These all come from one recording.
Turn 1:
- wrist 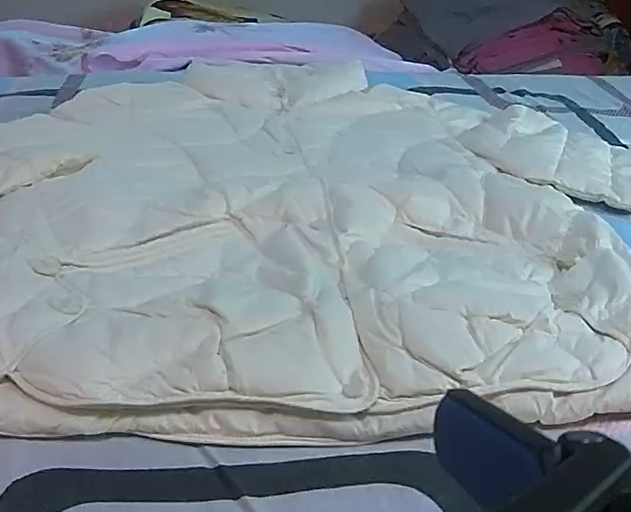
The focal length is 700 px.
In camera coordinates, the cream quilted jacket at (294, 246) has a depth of 52 cm.
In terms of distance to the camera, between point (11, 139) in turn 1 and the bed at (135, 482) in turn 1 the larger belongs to point (11, 139) in turn 1.
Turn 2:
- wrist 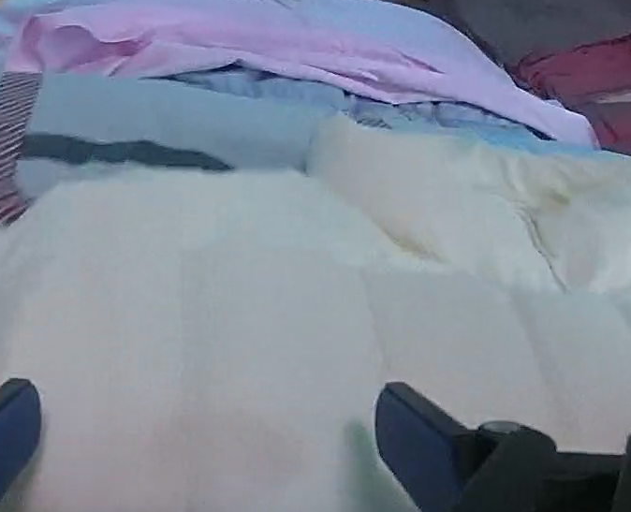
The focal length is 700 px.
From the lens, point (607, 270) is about 35 cm away.
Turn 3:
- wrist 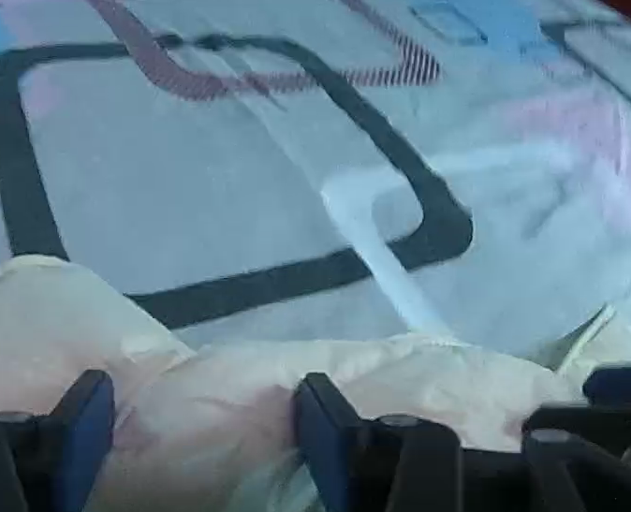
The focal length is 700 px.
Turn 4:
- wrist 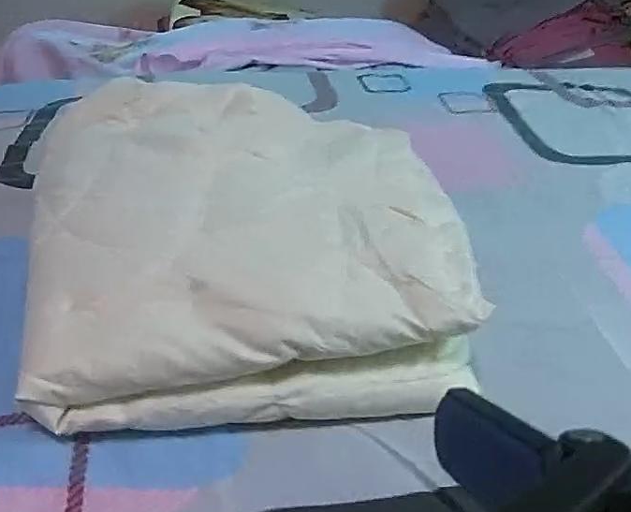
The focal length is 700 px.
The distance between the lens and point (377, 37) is 118 cm.
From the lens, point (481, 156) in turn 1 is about 71 cm away.
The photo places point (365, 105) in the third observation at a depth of 48 cm.
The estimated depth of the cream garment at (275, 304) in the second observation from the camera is 24 cm.
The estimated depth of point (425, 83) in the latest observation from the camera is 93 cm.
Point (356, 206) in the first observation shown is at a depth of 58 cm.
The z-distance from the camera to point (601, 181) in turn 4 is 68 cm.
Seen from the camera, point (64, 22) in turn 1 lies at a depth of 207 cm.
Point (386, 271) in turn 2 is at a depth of 27 cm.
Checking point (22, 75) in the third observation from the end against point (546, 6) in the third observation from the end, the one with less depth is point (22, 75) in the third observation from the end.
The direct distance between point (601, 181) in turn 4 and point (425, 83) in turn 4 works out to 33 cm.
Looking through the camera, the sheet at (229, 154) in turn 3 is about 40 cm away.
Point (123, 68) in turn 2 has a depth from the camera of 52 cm.
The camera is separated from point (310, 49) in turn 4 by 109 cm.
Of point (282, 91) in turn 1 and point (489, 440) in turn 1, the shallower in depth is point (489, 440) in turn 1.
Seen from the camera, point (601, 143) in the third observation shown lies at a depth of 55 cm.
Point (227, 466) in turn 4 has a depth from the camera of 32 cm.
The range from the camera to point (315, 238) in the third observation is 36 cm.
